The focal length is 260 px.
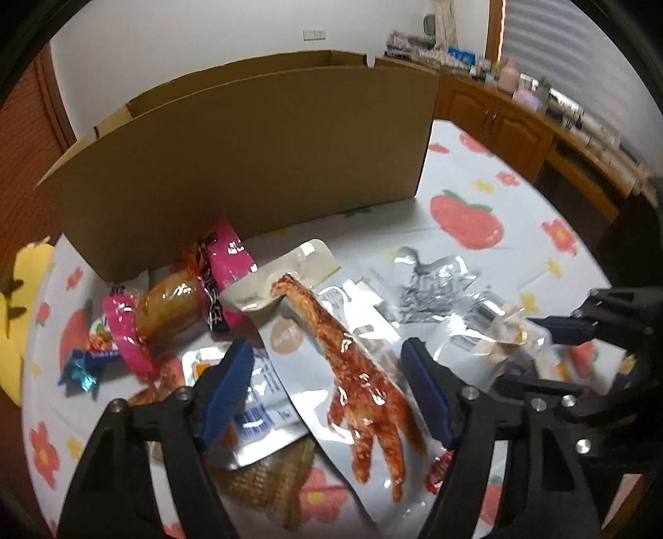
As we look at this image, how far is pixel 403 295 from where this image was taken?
0.165 m

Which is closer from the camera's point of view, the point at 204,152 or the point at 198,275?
the point at 204,152

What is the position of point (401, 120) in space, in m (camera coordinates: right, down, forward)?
(0.052, -0.111, 0.153)

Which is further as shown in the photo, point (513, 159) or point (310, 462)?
point (513, 159)

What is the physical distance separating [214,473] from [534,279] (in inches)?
10.39

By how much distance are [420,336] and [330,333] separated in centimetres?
6.1

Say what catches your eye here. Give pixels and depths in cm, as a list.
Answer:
- brown netted snack [269,477]: 8.7 cm
- silver pouch [435,282]: 17.0 cm
- small white-orange pouch [257,398]: 10.8 cm
- pink-wrapped sausage snack [174,307]: 12.9 cm
- open cardboard box [249,158]: 14.2 cm

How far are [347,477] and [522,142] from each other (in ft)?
4.761

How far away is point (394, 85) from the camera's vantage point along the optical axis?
12.8cm

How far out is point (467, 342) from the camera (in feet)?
0.404

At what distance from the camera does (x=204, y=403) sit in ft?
0.222

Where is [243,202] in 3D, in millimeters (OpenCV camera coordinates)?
(-61, -51, 169)

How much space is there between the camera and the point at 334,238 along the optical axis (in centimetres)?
19.6

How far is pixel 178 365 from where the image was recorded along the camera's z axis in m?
0.135

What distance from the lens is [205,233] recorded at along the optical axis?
0.161m

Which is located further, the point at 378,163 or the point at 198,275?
the point at 378,163

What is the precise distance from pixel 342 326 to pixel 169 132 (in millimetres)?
145

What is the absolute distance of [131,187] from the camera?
0.119 m
